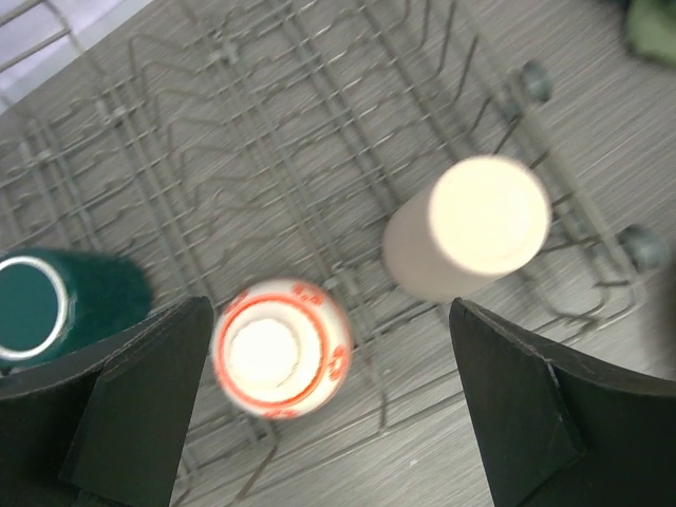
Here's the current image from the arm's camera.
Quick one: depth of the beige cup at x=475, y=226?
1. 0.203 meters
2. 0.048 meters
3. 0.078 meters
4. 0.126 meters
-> 1
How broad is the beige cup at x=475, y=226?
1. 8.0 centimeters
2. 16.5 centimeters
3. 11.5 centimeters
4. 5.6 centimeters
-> 4
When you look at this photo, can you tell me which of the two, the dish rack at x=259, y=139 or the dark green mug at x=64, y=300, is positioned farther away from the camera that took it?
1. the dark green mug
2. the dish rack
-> 2
